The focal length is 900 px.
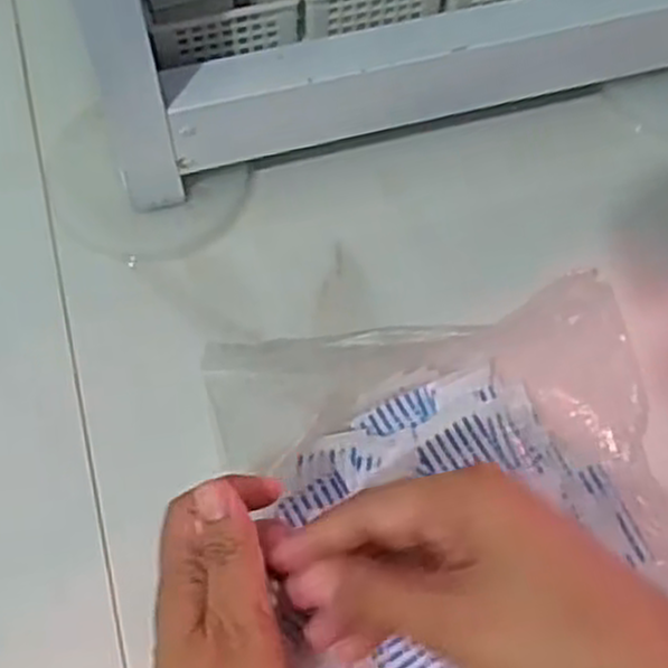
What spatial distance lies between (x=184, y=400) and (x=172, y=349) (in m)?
0.03

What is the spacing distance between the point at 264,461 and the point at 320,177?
163 mm

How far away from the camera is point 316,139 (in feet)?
1.59

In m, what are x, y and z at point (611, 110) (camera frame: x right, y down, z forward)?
(0.161, -0.130, 0.516)

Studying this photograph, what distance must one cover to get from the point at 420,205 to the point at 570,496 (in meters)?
0.17

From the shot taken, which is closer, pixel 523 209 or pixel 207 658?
pixel 207 658

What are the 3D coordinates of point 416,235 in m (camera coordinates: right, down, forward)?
(0.045, -0.054, 0.485)

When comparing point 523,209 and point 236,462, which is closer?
point 236,462

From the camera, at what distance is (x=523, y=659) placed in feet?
0.85

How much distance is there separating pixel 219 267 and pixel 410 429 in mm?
131

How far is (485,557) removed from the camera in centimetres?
26.9

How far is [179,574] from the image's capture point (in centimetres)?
31.6

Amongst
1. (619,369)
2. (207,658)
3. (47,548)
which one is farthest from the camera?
(619,369)

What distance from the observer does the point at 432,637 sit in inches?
10.46

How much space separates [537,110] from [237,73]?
7.44 inches

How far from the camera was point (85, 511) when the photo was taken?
0.42 metres

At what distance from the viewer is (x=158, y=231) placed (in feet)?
1.57

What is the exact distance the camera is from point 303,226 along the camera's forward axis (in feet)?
1.58

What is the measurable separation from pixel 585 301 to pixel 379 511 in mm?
227

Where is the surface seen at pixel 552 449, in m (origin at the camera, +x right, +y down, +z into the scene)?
(0.105, 0.055, 0.433)

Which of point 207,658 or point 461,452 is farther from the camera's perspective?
point 461,452

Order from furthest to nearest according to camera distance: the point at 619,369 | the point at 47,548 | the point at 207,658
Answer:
the point at 619,369 > the point at 47,548 > the point at 207,658

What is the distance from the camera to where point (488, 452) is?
16.80 inches
